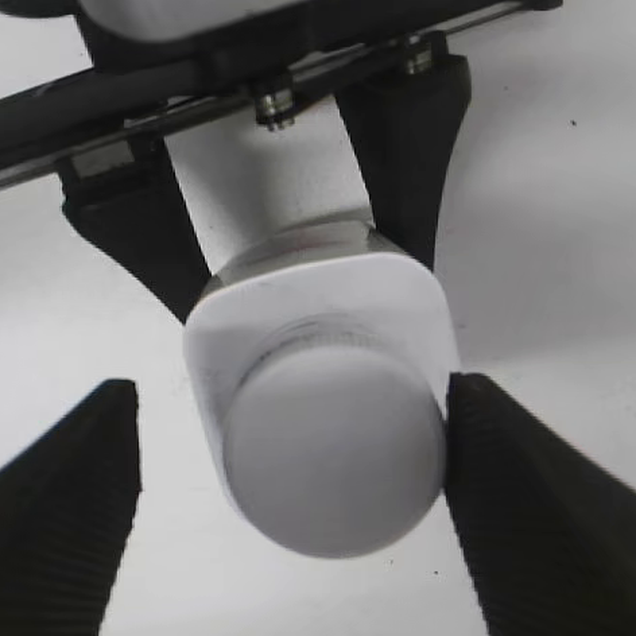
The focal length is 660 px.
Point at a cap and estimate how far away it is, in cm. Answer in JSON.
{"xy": [330, 454], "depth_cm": 10.9}
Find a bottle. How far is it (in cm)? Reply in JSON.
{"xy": [317, 306], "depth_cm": 13.3}
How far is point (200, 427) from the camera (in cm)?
24.0
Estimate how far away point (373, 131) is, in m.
0.164
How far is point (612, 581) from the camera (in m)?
0.064
